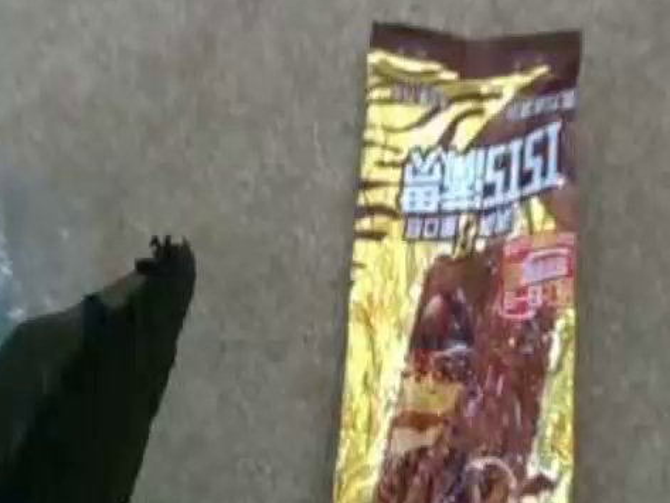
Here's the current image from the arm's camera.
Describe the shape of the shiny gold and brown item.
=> It is a long, narrow rectangle.
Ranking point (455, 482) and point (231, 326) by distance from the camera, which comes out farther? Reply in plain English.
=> Checking point (455, 482) against point (231, 326), the farther from the camera turns out to be point (231, 326).
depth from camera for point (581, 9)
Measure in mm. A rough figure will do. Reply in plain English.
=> From where the picture was taken, point (581, 9) is about 242 millimetres away.
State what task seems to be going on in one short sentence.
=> The gripper seems to be about to pick up a snack wrapper.
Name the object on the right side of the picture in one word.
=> Wrapper
